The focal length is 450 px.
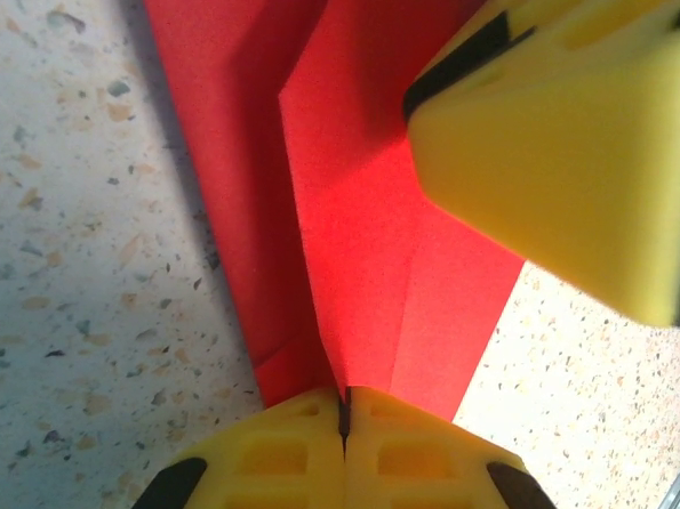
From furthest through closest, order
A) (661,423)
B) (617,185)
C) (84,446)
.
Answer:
1. (661,423)
2. (84,446)
3. (617,185)

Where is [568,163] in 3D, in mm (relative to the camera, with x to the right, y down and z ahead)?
(26, -10, 50)

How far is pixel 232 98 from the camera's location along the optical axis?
7.5 centimetres

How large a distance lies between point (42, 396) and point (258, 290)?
0.038 m

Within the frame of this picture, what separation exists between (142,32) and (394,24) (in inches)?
1.93

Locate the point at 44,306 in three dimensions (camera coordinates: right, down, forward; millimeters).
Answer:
(-45, 8, 68)

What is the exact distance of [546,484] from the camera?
16.5 cm

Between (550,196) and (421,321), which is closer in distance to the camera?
(550,196)

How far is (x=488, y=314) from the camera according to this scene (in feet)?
0.414

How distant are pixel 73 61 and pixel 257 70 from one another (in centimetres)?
2.8

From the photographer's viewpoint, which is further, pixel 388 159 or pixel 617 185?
pixel 388 159

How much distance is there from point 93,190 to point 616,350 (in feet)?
0.629

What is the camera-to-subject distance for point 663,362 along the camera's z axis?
207 millimetres

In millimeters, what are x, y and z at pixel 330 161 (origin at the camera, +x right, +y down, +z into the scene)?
(-2, -19, 89)

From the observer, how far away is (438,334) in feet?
0.381

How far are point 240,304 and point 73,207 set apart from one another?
3.2cm

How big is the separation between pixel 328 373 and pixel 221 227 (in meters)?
0.041

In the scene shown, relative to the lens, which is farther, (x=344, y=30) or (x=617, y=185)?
(x=344, y=30)

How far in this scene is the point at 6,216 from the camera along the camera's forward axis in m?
0.063

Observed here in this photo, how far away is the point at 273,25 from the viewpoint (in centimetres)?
7.6

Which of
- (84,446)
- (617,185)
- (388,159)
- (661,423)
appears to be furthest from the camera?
(661,423)

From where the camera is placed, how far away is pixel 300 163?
8.5 cm

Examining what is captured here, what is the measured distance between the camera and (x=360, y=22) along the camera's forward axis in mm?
86
